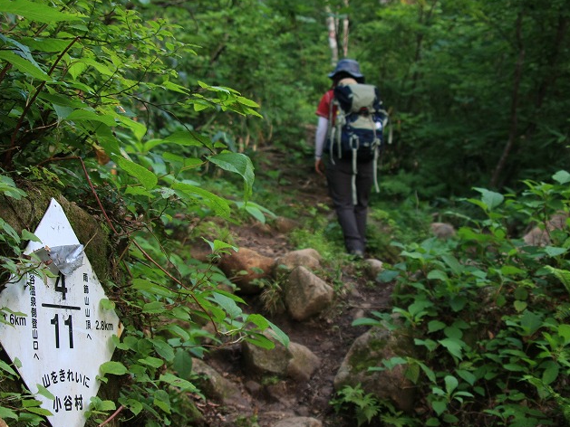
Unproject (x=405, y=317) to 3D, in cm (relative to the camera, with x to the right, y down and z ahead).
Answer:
(94, 82, 468)

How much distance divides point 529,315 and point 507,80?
6.27 metres

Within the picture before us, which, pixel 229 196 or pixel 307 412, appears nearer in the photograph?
pixel 307 412

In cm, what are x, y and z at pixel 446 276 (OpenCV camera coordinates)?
(122, 48, 453)

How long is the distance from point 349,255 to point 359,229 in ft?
2.24

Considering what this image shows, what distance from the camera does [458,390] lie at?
163 inches

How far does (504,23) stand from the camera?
8967mm

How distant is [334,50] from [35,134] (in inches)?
459

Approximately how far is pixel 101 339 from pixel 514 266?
10.7ft

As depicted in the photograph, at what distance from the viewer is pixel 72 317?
2267mm

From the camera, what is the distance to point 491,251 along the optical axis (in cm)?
571

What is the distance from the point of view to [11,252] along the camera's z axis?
209cm

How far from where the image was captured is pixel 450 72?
1020 centimetres

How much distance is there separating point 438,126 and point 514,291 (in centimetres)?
658

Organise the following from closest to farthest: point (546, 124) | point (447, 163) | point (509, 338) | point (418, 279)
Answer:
point (509, 338)
point (418, 279)
point (546, 124)
point (447, 163)

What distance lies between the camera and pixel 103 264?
2.61 meters

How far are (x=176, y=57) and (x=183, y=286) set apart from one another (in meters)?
1.06

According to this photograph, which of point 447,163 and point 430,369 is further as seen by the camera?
point 447,163

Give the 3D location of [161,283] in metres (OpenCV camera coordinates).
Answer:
(-0.62, 0.35, 2.96)

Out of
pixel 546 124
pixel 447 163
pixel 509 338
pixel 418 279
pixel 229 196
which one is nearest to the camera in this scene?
pixel 509 338

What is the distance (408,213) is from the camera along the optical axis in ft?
29.0

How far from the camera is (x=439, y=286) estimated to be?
15.3 feet

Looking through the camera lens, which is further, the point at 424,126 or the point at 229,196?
the point at 424,126
